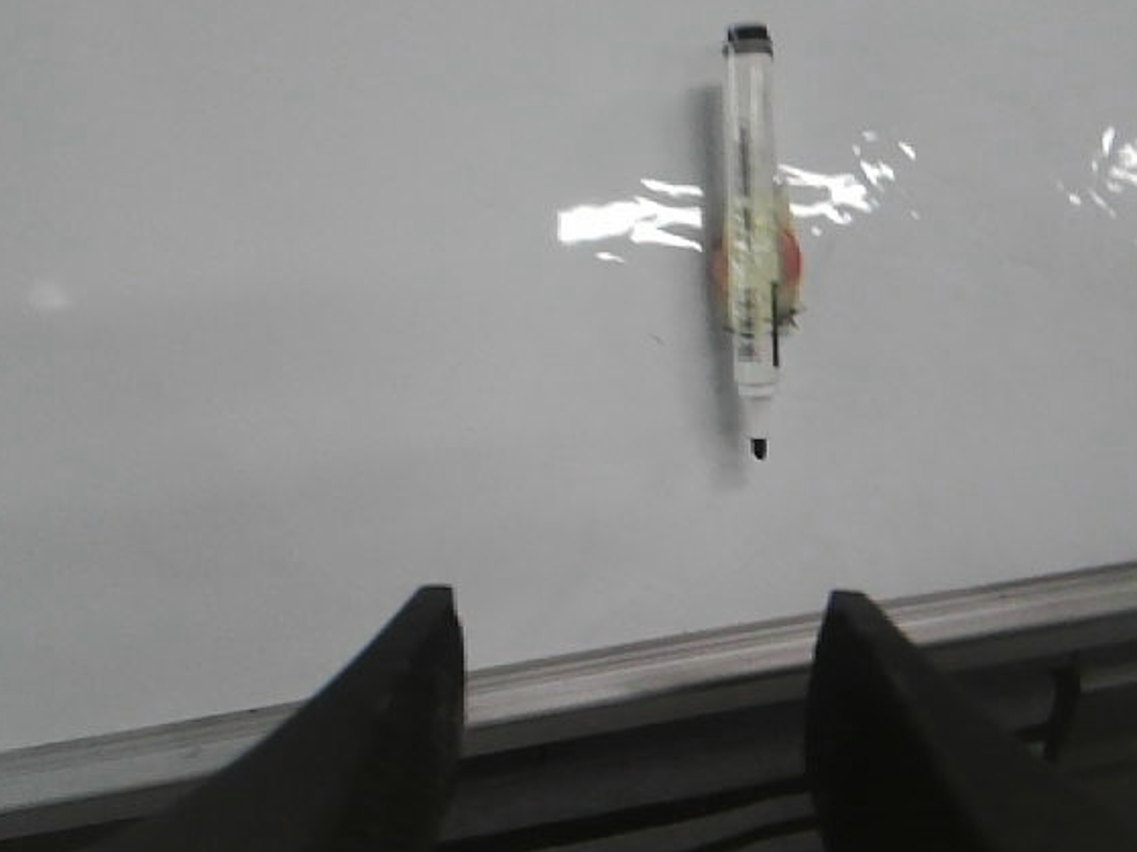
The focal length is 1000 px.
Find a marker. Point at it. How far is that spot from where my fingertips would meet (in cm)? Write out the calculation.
Where the fingertips would meet: at (638, 659), depth ≈ 11.6 cm
Marker: at (759, 247), depth ≈ 30.7 cm
Ahead = object depth − fingertip depth = 30.7 − 11.6 = 19.1 cm
Right of the fingertips ≈ 3.6 cm
Down from the fingertips ≈ -7.2 cm
Straight-line distance = √(ahead² + right² + down²) = √(19.1² + 3.6² + (-7.2)²) = 20.7 cm
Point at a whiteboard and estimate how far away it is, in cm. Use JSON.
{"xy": [352, 334], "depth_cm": 31.8}
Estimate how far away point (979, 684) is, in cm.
44.8
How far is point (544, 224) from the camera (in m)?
0.323
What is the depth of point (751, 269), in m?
0.308
